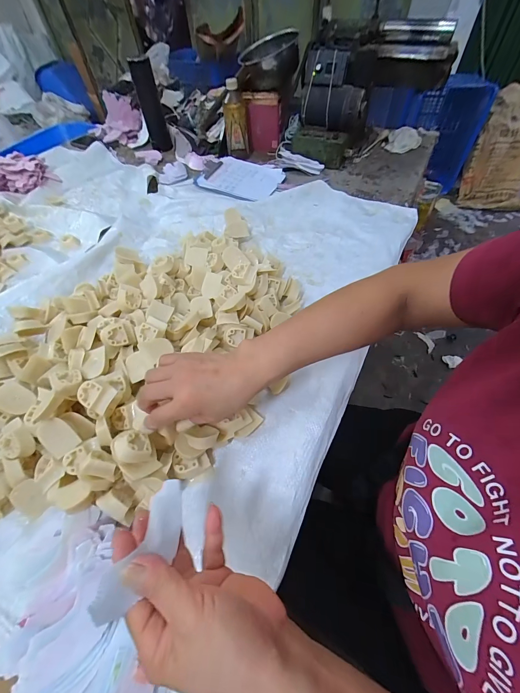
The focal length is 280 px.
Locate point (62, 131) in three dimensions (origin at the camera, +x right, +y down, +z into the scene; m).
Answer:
(-0.883, -0.961, 1.249)

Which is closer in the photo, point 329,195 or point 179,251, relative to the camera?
point 179,251

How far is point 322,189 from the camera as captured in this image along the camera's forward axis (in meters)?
0.688

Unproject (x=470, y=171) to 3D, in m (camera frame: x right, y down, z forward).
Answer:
(1.391, -1.159, 1.850)

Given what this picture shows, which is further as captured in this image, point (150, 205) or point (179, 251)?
point (150, 205)

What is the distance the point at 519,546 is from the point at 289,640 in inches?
6.02

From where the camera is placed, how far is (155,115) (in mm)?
850

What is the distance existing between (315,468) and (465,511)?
19.5cm

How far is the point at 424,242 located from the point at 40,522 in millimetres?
1936

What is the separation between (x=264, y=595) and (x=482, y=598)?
0.139 m

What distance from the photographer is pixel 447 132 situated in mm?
1678

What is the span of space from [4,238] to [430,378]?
1.455 meters

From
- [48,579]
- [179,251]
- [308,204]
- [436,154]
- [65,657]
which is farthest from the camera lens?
[436,154]

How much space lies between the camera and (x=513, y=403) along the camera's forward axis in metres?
0.187

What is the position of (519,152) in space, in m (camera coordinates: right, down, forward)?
(1.726, -1.289, 1.862)

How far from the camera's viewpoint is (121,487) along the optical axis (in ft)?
1.126

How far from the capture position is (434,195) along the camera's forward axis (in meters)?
1.333

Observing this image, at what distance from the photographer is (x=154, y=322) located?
0.433 m

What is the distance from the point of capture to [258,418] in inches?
15.65

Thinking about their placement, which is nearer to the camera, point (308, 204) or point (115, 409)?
point (115, 409)

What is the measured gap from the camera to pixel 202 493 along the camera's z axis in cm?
35.6

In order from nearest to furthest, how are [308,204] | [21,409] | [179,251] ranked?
[21,409] < [179,251] < [308,204]

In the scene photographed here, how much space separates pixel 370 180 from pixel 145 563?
3.028 ft
